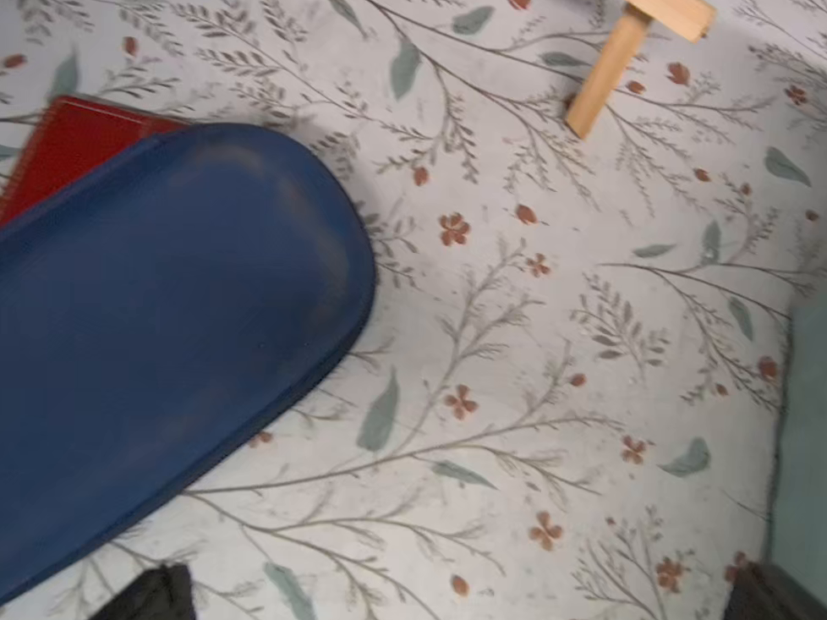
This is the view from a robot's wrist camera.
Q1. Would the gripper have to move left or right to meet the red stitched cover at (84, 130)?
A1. I'd say left.

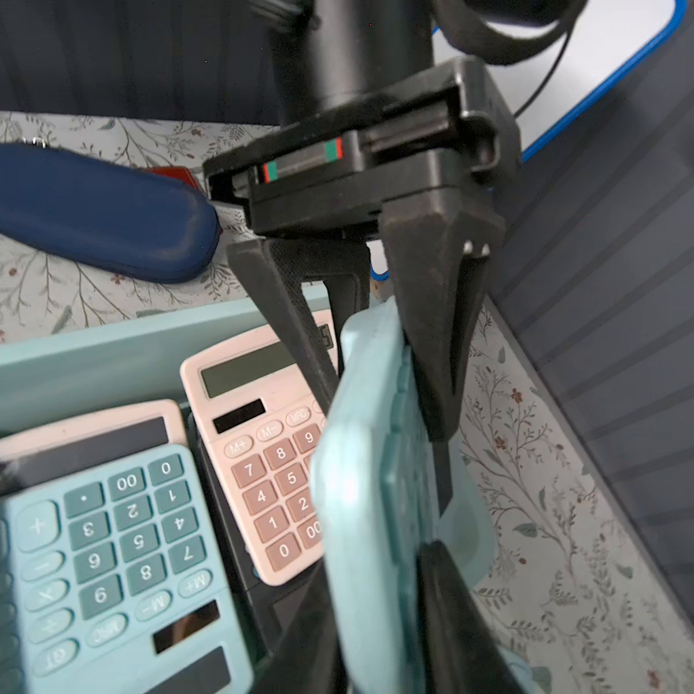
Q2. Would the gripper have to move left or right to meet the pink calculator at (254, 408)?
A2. I'd say left.

